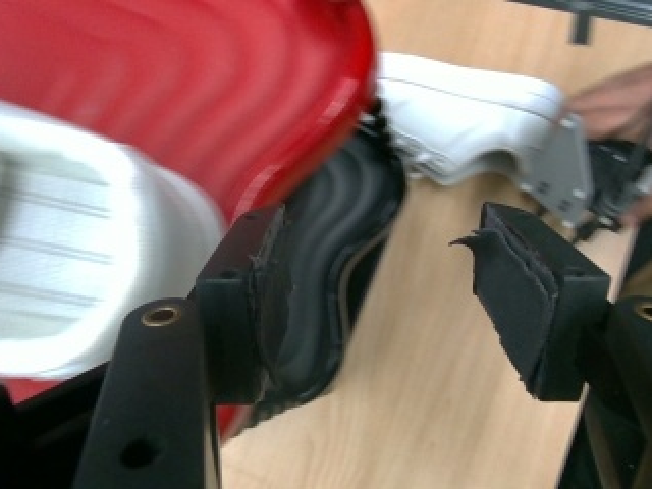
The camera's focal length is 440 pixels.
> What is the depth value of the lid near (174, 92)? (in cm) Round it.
roughly 24 centimeters
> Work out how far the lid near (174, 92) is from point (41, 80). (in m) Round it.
roughly 0.07 meters
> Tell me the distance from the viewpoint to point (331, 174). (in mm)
roughly 439 millimeters
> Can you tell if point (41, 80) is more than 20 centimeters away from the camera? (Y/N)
Y
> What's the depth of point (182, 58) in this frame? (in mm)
roughly 243 millimeters
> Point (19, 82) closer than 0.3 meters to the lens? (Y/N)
Y
